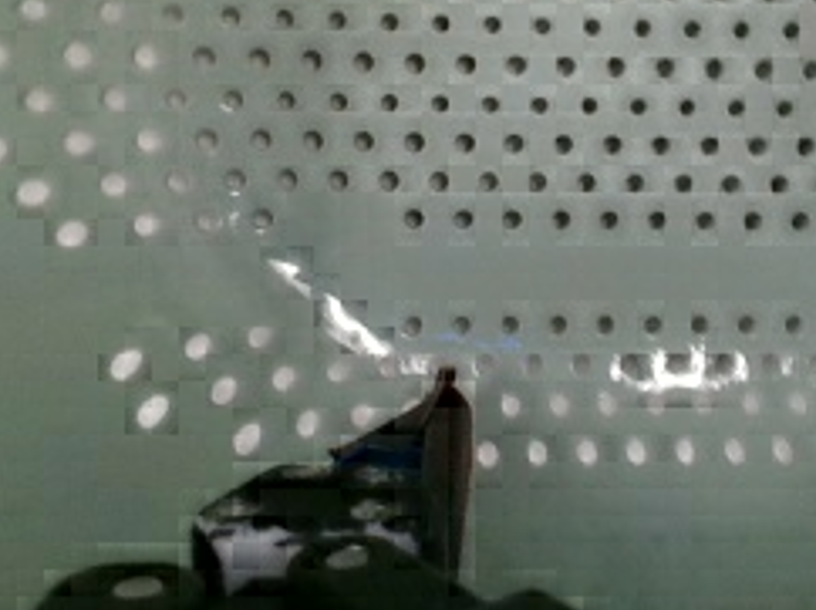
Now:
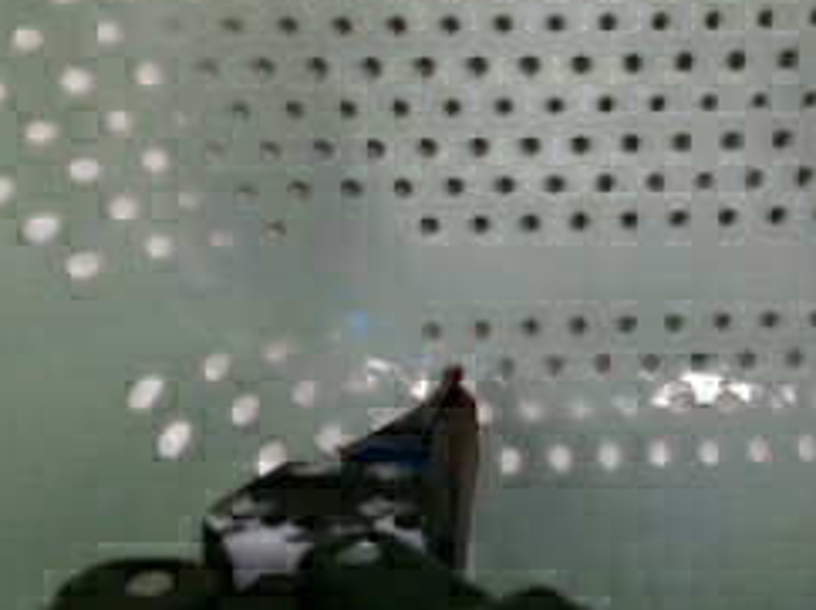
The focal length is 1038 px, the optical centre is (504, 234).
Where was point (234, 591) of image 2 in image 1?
on the gripper
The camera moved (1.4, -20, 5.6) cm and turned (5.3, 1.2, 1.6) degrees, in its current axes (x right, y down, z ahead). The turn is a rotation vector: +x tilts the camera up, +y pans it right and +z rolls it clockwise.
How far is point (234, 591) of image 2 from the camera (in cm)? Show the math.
Match in image 1: it moves with the camera, so can't triangulate
Depth by eye: about 10.4 cm
